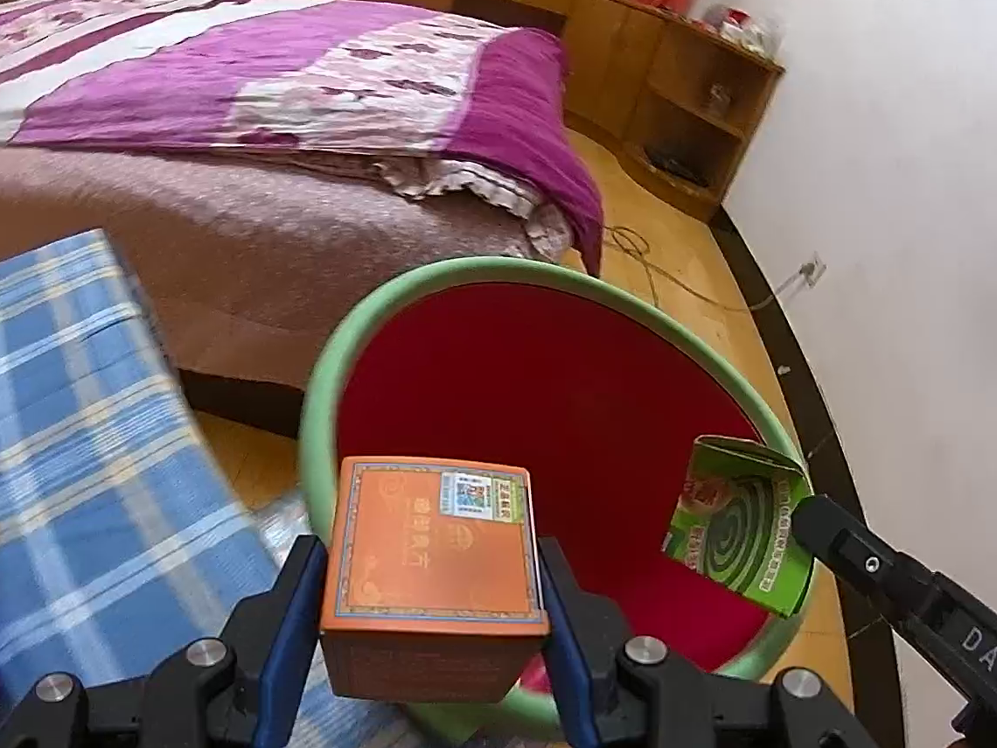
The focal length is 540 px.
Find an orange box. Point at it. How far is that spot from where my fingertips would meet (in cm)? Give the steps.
Where the fingertips would meet: pixel (432, 551), depth ≈ 13.1 cm
Orange box: pixel (432, 592), depth ≈ 9.8 cm
Forward = object depth − fingertip depth = 9.8 − 13.1 = -3.3 cm
Right of the fingertips ≈ 0.0 cm
Down from the fingertips ≈ -0.1 cm
Total distance = √(forward² + right² + down²) = √((-3.3)² + 0.0² + (-0.1)²) = 3.3 cm
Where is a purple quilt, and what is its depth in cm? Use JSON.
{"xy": [150, 72], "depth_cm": 67.0}
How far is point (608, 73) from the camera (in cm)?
216.2
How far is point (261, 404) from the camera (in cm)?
81.8
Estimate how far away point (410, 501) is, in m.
0.113
